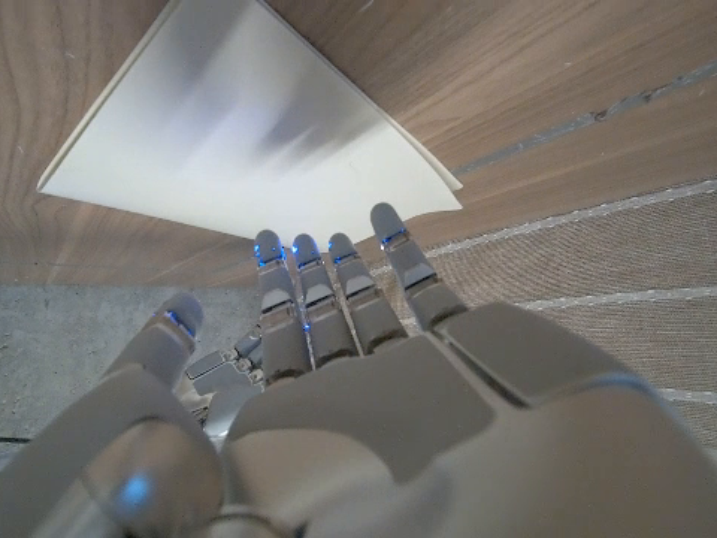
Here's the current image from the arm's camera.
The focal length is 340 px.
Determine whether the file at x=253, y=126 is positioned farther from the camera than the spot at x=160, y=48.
Yes.
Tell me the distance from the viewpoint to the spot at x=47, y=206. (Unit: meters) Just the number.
0.280
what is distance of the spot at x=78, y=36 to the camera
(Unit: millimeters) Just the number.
128
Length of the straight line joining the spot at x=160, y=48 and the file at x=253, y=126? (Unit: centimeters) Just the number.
6.8
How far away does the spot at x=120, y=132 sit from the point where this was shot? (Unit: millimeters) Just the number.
191
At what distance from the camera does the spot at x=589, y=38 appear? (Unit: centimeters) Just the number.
17.9
